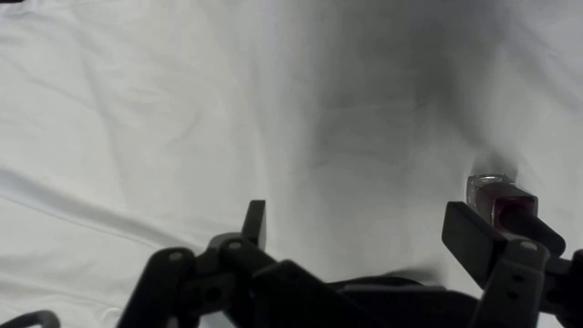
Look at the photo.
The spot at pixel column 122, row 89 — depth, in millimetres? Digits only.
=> 264
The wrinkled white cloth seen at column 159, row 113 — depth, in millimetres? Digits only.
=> 267
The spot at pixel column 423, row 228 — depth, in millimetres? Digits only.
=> 271
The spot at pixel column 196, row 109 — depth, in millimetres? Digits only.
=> 262
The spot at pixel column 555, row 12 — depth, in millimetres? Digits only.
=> 211
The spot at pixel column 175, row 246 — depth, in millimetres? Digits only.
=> 305
